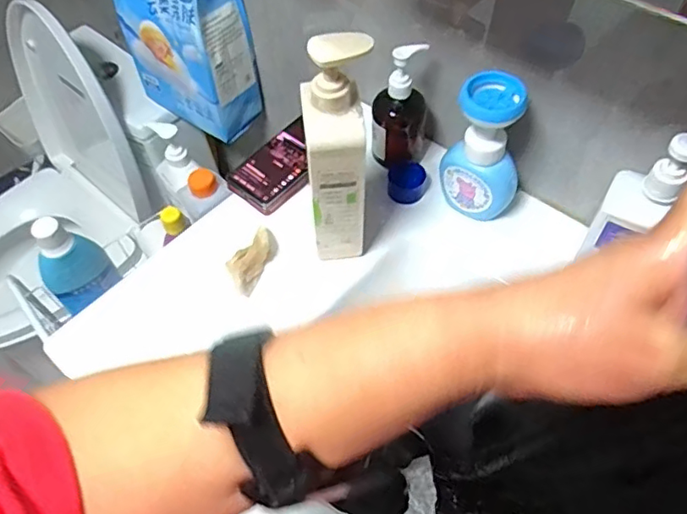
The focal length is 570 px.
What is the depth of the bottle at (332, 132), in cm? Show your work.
Edges: (339, 31), (328, 259)
Real size ≈ 22.9 cm
Size in the image = √((339 − 328)² + (259 − 31)²) = 228 px
Distance = focal length × real size ÷ size in the image = 570 × 22.9 ÷ 228 = 57.2 cm
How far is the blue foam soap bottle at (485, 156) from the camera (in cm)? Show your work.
Edges: (491, 70), (473, 219)
Real size ≈ 16.7 cm
Size in the image = √((491 − 473)² + (219 − 70)²) = 150 px
Distance = focal length × real size ÷ size in the image = 570 × 16.7 ÷ 150 = 63.5 cm
